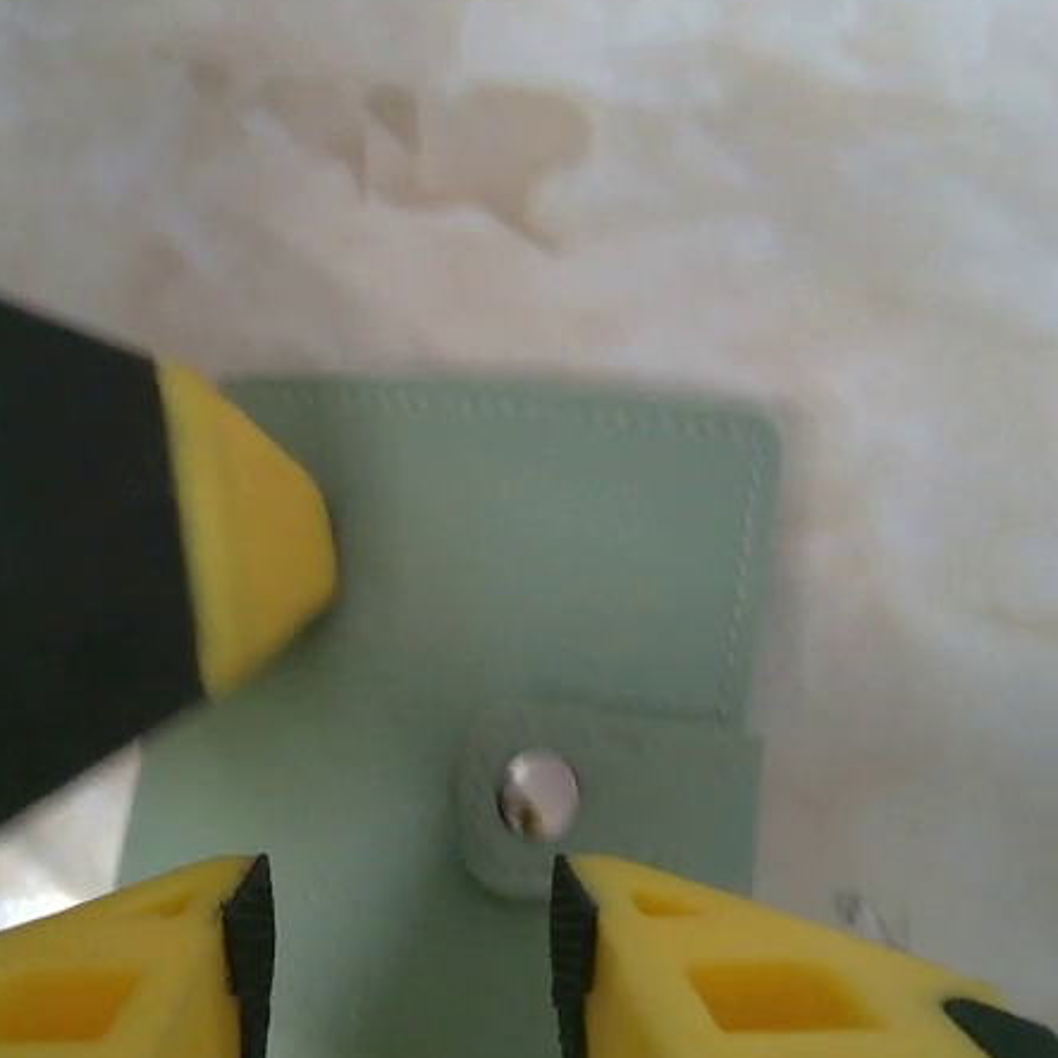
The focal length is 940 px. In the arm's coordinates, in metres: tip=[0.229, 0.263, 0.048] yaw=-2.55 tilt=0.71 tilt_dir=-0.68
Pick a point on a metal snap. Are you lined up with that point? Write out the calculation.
Metal snap: at (540, 794)
Where the gripper would land if lowered vertically: (468, 871)
Offset right in the picture ≈ 0.010 m
Offset up in the picture ≈ 0.010 m
Picture right, in the arm's axes = (cos(yaw), sin(yaw)) = (cos(-2.55), sin(-2.55)) = (-0.830, -0.558)
Picture up, in the arm's axes = (-sin(yaw), cos(yaw)) = (0.558, -0.830)
Move = offset right × picture right + offset up × picture up = 0.010 × (-0.830, -0.558) + 0.010 × (0.558, -0.830) = (-0.003, -0.014) m
New position = tip + move = (0.229, 0.263) + (-0.003, -0.014) = (0.226, 0.249) m
Length of the move = √((-0.003)² + (-0.014)²) = 0.014 m
Lined up (within 0.02 m)? 0.014 < 0.02, so yes
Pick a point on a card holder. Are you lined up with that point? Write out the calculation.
Card holder: at (576, 538)
Where the gripper would land if lowered vertically: (468, 871)
Offset right in the picture ≈ 0.016 m
Offset up in the picture ≈ 0.043 m
Picture right, in the arm's axes = (cos(yaw), sin(yaw)) = (cos(-2.55), sin(-2.55)) = (-0.830, -0.558)
Picture up, in the arm's axes = (-sin(yaw), cos(yaw)) = (0.558, -0.830)
Move = offset right × picture right + offset up × picture up = 0.016 × (-0.830, -0.558) + 0.043 × (0.558, -0.830) = (0.011, -0.045) m
New position = tip + move = (0.229, 0.263) + (0.011, -0.045) = (0.240, 0.218) m
Length of the move = √(0.011² + (-0.045)²) = 0.046 m
Lined up (within 0.02 m)? 0.046 ≥ 0.02, so no
